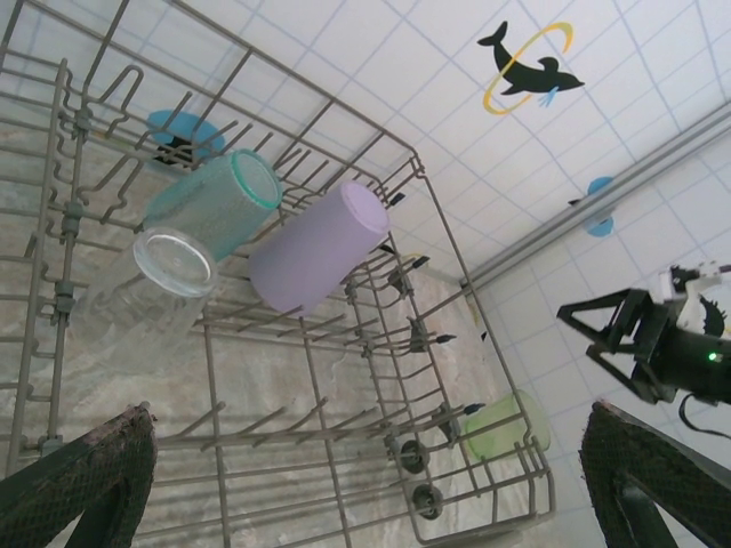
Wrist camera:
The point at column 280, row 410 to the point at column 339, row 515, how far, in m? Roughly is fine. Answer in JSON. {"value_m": 0.11}
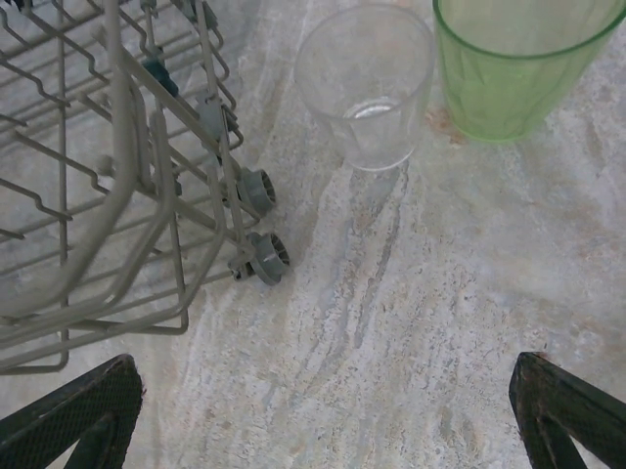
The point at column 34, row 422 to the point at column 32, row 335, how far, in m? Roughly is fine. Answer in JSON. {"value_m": 0.08}
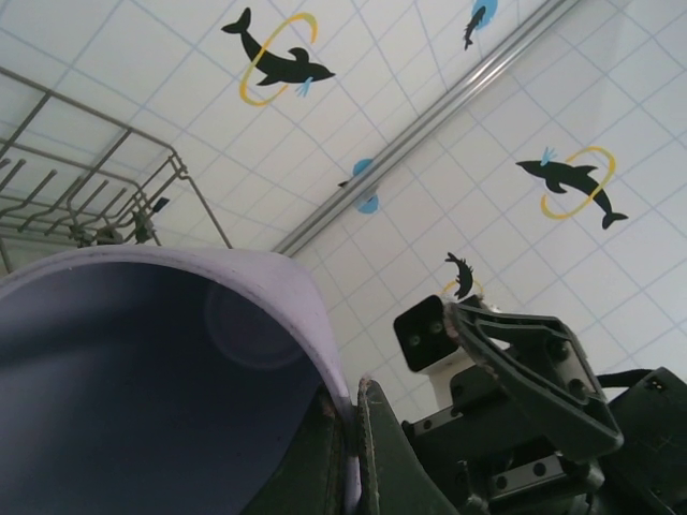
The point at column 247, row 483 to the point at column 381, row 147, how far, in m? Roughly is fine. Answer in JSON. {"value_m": 0.73}
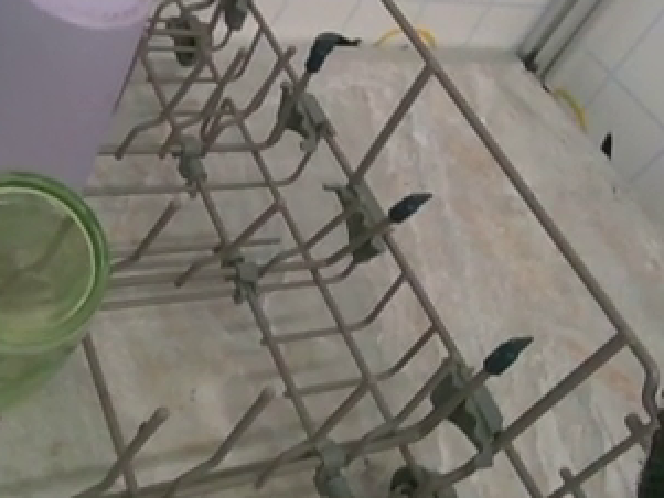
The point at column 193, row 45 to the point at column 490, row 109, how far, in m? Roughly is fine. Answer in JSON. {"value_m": 0.28}
